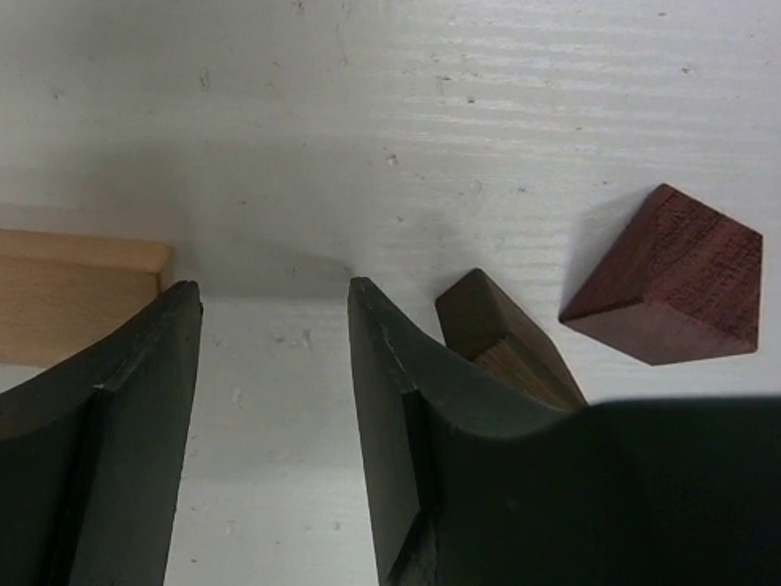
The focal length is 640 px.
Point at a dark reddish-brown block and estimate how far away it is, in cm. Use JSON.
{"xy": [671, 295], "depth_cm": 13.2}
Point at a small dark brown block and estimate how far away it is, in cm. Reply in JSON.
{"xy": [487, 327], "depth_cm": 13.2}
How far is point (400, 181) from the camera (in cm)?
14.5
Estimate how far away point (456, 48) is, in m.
0.133
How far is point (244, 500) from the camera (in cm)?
18.4
